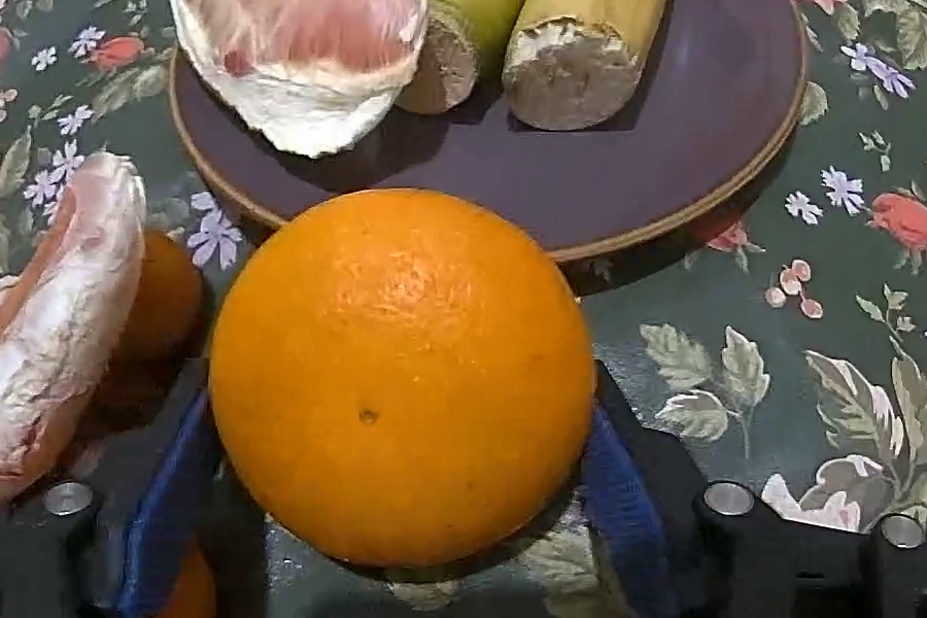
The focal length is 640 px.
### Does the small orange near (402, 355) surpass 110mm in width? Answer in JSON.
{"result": false}

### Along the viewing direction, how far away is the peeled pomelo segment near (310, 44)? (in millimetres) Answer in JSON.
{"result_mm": 154}

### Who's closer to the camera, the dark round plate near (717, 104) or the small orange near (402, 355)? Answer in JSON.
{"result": "small orange"}

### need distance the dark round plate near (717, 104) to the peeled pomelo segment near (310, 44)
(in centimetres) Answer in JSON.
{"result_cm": 10.6}

